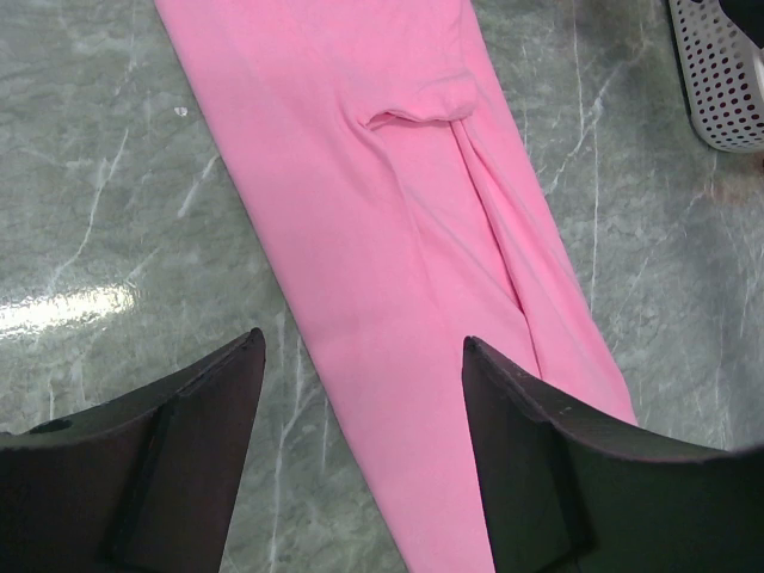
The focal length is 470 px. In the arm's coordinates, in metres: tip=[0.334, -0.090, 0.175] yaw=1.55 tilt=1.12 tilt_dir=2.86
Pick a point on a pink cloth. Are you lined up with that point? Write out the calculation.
Pink cloth: at (362, 124)
Going straight down, the gripper lands at: (250, 356)
Offset right in the picture ≈ 0.064 m
Offset up in the picture ≈ 0.165 m
Picture right, in the arm's axes = (cos(yaw), sin(yaw)) = (cos(1.55), sin(1.55)) = (0.021, 1.000)
Picture up, in the arm's axes = (-sin(yaw), cos(yaw)) = (-1.000, 0.021)
Move = offset right × picture right + offset up × picture up = 0.064 × (0.021, 1.000) + 0.165 × (-1.000, 0.021) = (-0.164, 0.067) m
Target = tip + move = (0.334, -0.090) + (-0.164, 0.067) = (0.170, -0.023) m
Length of the move = √((-0.164)² + 0.067²) = 0.177 m
Lined up (within 0.02 m)? 0.177 ≥ 0.02, so no
